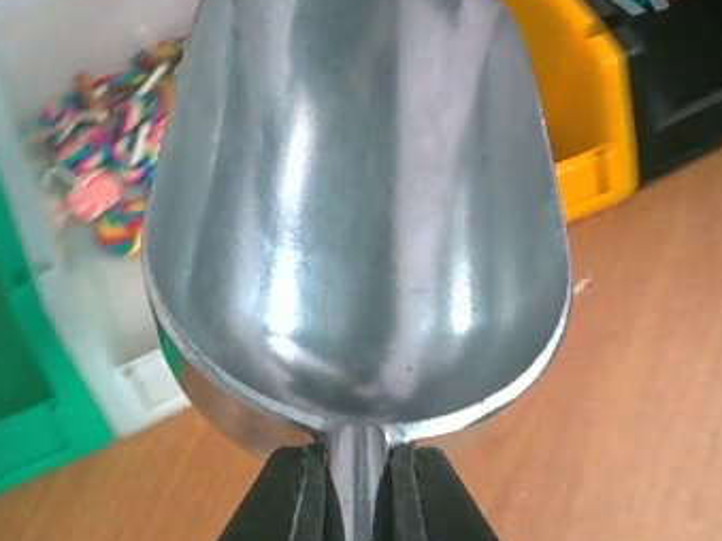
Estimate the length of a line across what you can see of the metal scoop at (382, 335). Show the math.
Real size ≈ 5.1 cm
Opposite edges: (154, 310), (550, 354)
Apparent size = sqrt((550 - 154)^2 + (354 - 310)^2) = 398 px
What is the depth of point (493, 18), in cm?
15.0
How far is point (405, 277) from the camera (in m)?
0.12
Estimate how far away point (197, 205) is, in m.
0.12
